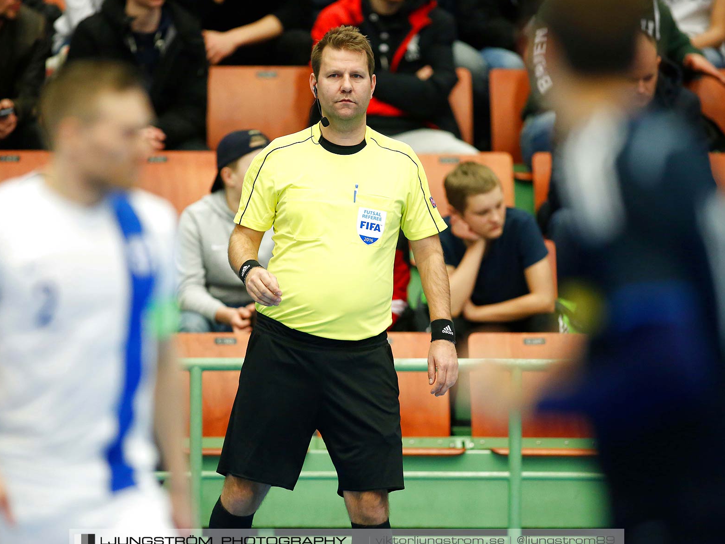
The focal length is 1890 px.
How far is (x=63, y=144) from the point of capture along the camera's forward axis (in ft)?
12.9

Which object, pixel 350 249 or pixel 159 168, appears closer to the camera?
pixel 350 249

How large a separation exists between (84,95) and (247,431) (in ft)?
9.05

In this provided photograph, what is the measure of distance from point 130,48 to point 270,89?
1.16 m

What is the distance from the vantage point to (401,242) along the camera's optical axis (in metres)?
9.51

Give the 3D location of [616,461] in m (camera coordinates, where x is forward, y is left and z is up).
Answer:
(4.03, -0.54, -0.40)

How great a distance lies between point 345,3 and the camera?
11.1 meters

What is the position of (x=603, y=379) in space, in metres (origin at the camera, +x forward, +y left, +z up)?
(3.91, -0.50, -0.22)

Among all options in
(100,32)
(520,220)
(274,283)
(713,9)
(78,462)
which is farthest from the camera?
(713,9)

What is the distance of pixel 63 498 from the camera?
388 centimetres

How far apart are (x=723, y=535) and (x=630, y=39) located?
3.43 ft

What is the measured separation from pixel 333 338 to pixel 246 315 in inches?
102

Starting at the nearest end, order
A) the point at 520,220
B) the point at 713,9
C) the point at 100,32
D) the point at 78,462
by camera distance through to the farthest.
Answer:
1. the point at 78,462
2. the point at 520,220
3. the point at 100,32
4. the point at 713,9

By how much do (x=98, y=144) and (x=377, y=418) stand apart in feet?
8.94

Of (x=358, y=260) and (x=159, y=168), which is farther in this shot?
(x=159, y=168)

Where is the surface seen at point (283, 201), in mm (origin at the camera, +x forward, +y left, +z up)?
(6424, 267, 240)

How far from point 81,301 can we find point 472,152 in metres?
7.62

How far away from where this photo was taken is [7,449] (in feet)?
12.7

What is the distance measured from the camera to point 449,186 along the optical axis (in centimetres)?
917

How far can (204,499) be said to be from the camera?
8321mm

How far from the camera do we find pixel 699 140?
4229mm

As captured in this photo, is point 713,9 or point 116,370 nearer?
point 116,370

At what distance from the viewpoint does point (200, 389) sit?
7.22 m
